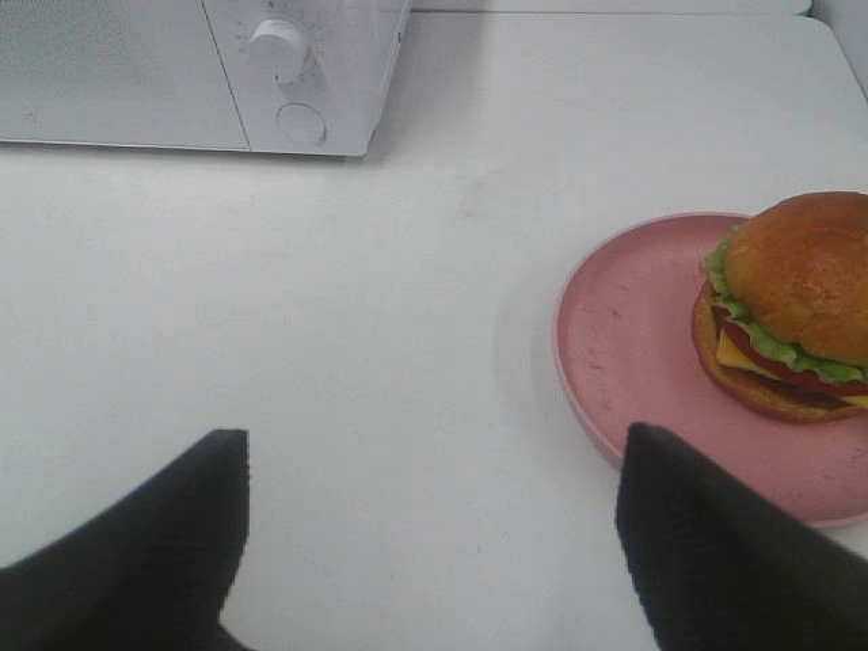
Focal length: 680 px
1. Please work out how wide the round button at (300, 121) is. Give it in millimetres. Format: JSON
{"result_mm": 33}
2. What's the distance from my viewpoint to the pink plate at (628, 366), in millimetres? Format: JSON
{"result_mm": 404}
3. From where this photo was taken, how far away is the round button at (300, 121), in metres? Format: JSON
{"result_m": 0.483}
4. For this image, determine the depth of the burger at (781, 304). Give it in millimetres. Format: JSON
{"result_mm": 334}
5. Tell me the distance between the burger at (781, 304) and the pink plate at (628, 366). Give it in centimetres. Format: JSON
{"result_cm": 9.7}
